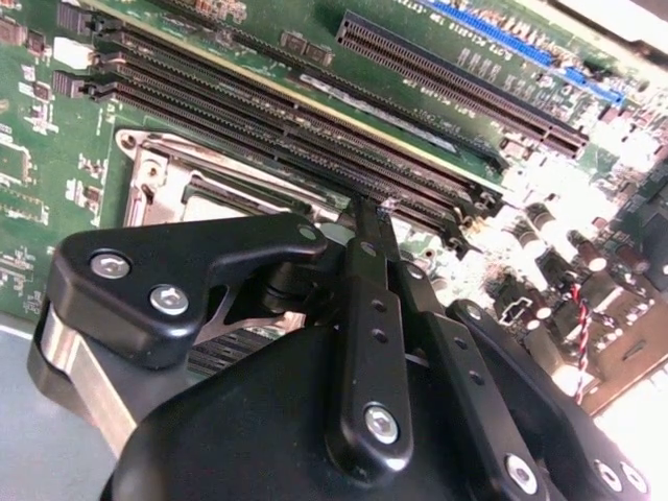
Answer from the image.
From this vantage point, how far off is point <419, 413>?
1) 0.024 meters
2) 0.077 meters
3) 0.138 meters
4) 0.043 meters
2) 0.077 meters
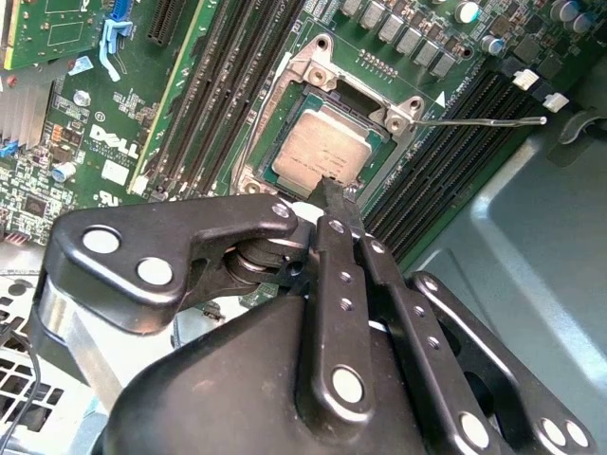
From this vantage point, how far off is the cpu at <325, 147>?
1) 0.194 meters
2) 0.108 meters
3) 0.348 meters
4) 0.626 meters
1) 0.194 meters
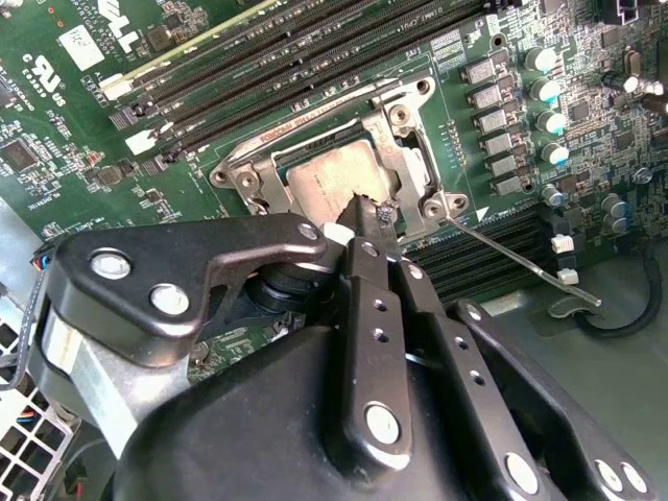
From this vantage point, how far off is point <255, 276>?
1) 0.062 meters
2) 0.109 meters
2) 0.109 meters
